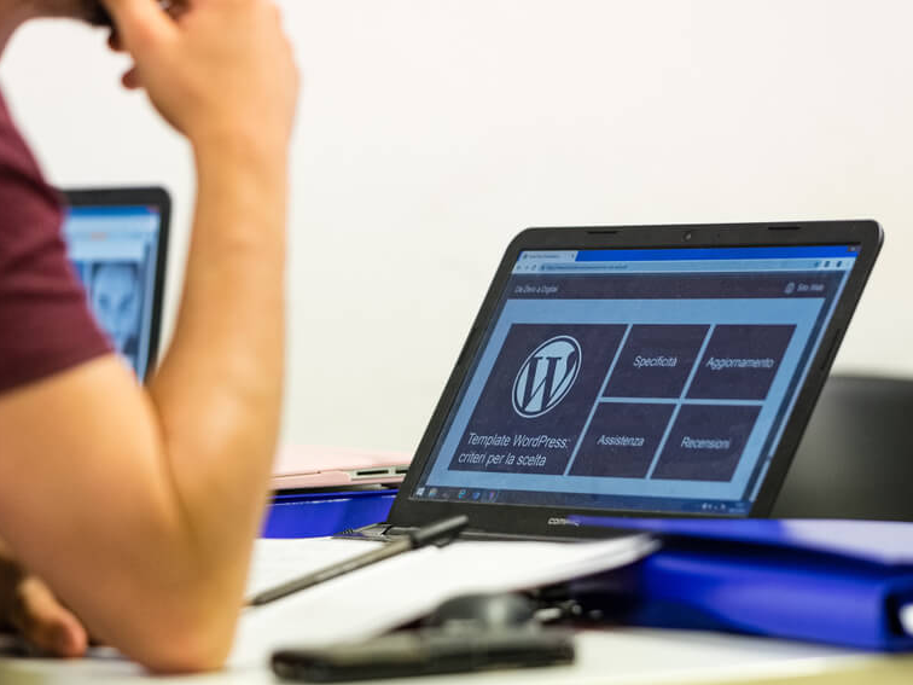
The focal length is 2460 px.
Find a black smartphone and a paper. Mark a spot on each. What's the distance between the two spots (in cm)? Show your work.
Black smartphone: at (425, 654), depth ≈ 120.5 cm
Paper: at (410, 586), depth ≈ 139.7 cm
Offset in the image plane ≈ 2.0 cm
Depth offset = 139.7 − 120.5 = 19.2 cm
Straight-line distance = √(offset in the image plane² + depth offset²) = √(2.0² + 19.2²) = 19.3 cm
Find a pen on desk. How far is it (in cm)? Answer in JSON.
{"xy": [368, 558], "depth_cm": 151.2}
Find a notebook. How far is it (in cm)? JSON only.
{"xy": [637, 377], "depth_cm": 169.9}
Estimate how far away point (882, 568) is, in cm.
129.7
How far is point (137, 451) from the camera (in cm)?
123.9
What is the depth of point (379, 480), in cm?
198.9
